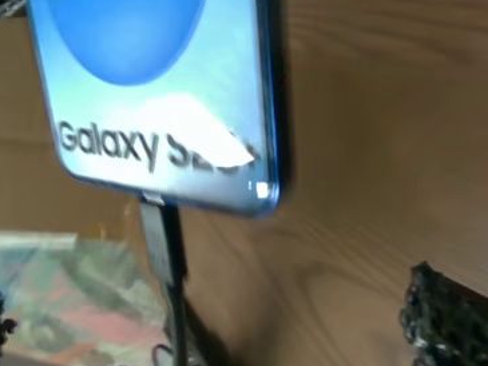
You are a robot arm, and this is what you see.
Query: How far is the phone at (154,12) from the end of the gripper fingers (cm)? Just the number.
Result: 6.6
